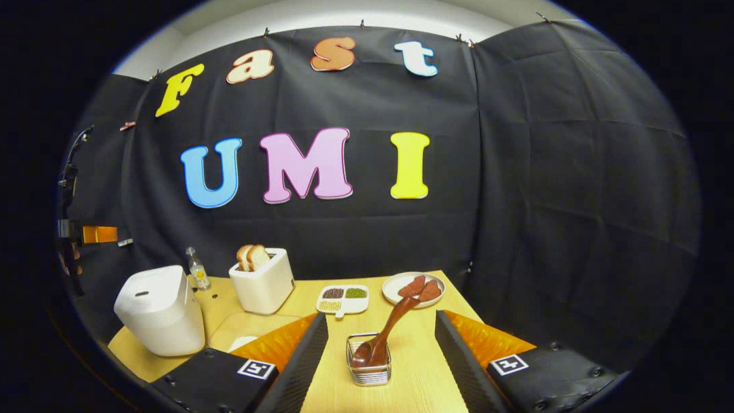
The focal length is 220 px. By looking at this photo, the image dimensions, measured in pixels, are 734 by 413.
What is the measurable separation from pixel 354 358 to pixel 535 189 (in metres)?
0.896

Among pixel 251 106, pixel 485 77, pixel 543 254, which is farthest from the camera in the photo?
pixel 485 77

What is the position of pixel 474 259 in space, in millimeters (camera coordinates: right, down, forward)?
(541, 300, 969)

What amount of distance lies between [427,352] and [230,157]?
0.974 metres

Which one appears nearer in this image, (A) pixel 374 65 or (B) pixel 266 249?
(B) pixel 266 249

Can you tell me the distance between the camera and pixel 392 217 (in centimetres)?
87.9

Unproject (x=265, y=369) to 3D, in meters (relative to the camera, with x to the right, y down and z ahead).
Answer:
(-0.044, 0.075, 0.057)

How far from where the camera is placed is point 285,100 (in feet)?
2.447

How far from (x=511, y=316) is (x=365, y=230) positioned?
2.694 feet

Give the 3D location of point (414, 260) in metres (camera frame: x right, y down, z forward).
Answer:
(0.209, 0.271, 0.921)

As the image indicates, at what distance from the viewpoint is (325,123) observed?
31.17 inches

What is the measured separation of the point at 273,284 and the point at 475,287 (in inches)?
37.15

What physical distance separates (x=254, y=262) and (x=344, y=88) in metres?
0.808

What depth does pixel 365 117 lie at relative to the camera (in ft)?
2.681

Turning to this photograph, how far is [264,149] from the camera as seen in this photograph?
76.1 cm

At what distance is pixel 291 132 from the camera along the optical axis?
77.2cm

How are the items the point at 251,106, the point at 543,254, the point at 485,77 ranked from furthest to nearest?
the point at 485,77 > the point at 251,106 > the point at 543,254

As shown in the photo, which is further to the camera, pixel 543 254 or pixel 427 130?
pixel 427 130

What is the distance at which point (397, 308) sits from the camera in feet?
1.113

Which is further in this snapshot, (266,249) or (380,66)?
(380,66)

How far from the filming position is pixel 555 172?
1.948 feet

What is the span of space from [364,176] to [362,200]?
0.357 feet

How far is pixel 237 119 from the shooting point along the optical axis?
71.7cm
